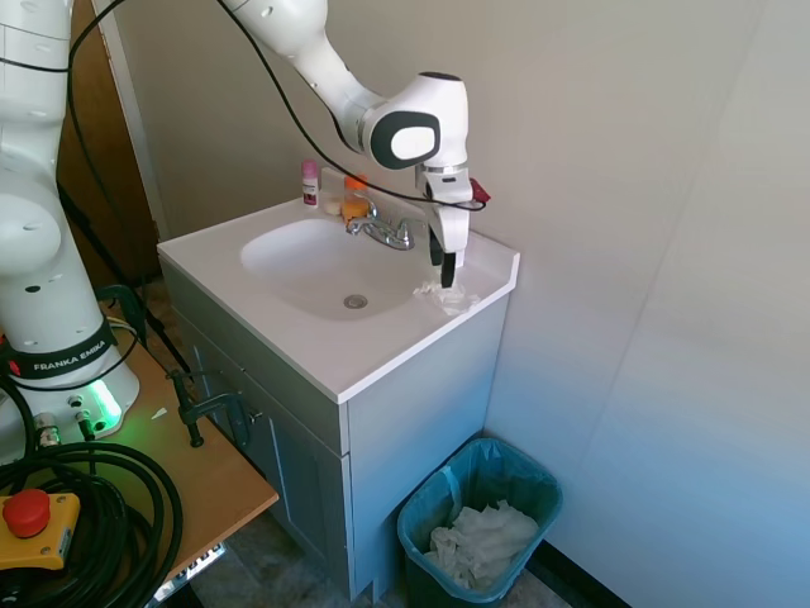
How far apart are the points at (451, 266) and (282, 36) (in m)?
0.433
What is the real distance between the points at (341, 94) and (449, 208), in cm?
24.2
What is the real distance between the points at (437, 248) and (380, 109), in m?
0.307
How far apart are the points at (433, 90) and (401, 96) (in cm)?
4.7
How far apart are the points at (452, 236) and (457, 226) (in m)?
0.018
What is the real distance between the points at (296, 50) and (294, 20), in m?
0.051
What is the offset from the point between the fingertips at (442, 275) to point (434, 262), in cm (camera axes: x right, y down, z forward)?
-1.2, -2.6, 2.9
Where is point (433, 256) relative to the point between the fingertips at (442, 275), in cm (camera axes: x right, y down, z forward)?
-1.5, -3.8, 2.1
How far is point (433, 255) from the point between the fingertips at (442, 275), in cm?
4.7
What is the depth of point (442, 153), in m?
0.768
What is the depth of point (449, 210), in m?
0.769
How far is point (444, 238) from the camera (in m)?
0.782
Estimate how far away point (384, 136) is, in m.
0.703
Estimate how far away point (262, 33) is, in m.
0.598
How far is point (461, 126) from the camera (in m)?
0.755
